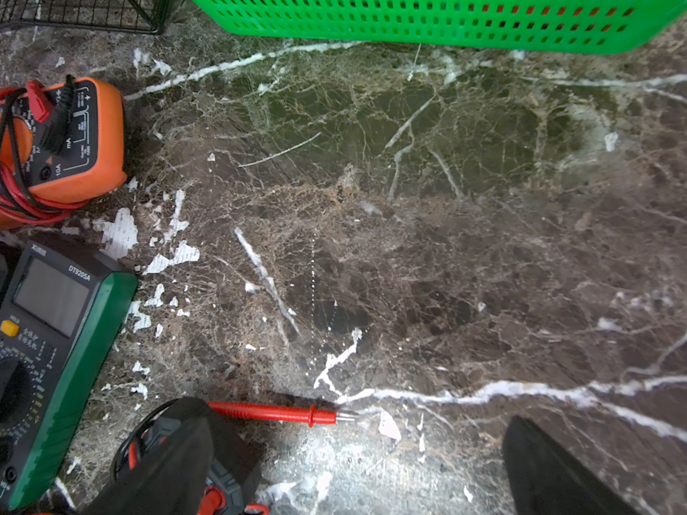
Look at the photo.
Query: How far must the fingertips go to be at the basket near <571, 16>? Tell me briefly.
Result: The basket near <571, 16> lies roughly 21.1 centimeters from the fingertips.
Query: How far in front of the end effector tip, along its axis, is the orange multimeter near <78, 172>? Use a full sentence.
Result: For the fingertips to be even with the orange multimeter near <78, 172>, the arm must advance 15.1 centimeters.
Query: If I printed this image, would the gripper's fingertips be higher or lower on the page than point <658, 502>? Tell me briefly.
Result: In the image, the gripper's fingertips appear higher than point <658, 502>.
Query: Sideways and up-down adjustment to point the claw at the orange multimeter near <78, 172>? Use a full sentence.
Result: For a straight-on approach to the orange multimeter near <78, 172>, shift the end effector 19.0 centimeters to the left and 4.2 centimeters up.
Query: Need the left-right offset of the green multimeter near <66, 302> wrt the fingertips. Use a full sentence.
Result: The off-center distance of the green multimeter near <66, 302> from the gripper centerline is 20.6 centimeters to the left.
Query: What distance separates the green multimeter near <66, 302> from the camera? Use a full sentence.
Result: The green multimeter near <66, 302> appears at a camera distance of 22.1 centimeters.
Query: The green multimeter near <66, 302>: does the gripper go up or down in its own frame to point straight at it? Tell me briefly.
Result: Shift down.
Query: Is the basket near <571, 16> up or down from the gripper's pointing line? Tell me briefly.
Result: You'd move up.
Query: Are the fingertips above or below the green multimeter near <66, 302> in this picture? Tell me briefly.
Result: The fingertips appear below the green multimeter near <66, 302> in the picture.
